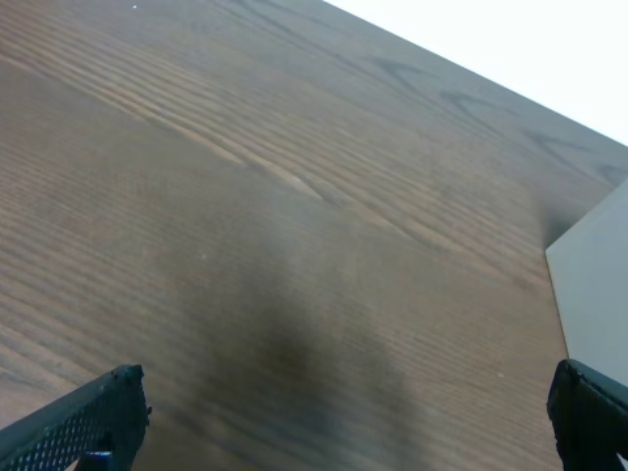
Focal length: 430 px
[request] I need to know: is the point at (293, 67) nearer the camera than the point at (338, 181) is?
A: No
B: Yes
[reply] A
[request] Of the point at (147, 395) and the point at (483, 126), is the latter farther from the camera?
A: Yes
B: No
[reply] A
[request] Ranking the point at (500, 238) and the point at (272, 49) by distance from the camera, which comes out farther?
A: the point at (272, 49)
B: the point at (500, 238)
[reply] A
